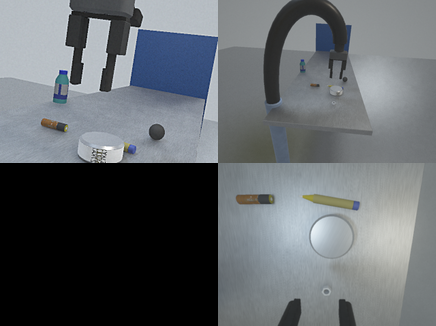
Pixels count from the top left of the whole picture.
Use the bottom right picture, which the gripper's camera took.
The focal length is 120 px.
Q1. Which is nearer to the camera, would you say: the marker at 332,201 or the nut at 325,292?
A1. The marker.

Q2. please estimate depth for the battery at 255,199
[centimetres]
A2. 23.2 centimetres.

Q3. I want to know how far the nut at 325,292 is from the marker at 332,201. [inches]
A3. 7.9 inches.

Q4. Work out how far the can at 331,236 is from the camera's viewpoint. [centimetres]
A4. 22.1 centimetres.

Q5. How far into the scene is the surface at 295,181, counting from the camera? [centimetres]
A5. 23.7 centimetres.

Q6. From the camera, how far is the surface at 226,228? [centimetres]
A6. 26.7 centimetres.

